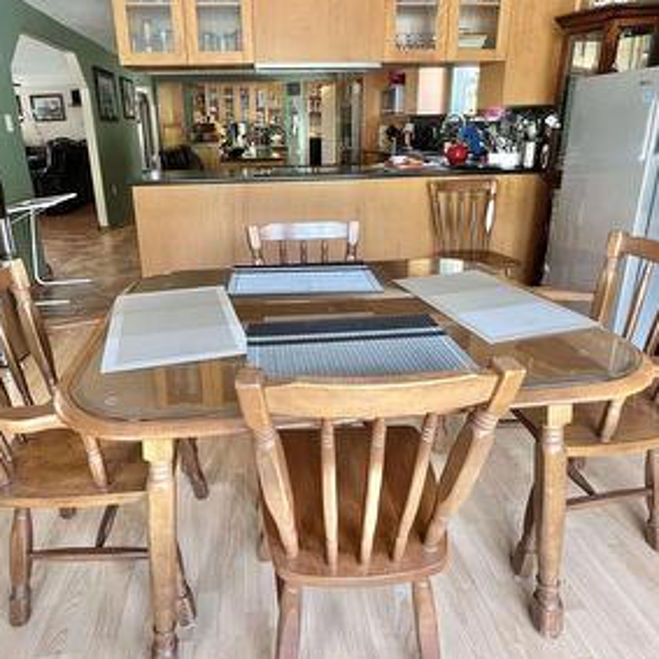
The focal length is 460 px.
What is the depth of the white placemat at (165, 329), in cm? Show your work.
Edges: (101, 355), (246, 337)
True size ~ 35.5 cm
Size in pixels = sqrt((246 - 101)**2 + (355 - 337)**2) = 146 px
Distance from the camera = focal length * true size / size in pixels = 460 * 35.5 / 146 = 111.8 cm
